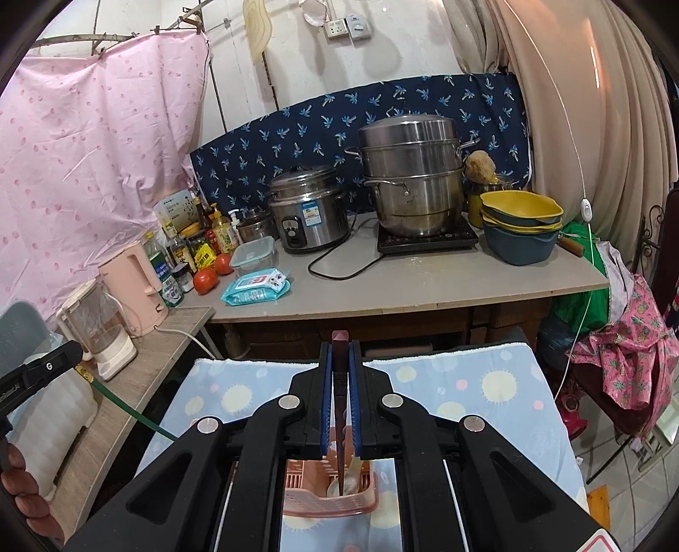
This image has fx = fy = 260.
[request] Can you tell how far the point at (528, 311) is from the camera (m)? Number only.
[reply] 0.613
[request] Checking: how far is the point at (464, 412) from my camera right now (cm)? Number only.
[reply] 32.1
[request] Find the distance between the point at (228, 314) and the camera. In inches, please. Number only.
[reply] 25.6
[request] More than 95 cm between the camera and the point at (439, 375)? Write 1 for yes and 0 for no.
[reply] 0
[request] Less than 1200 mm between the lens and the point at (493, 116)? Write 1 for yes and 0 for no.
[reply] 1
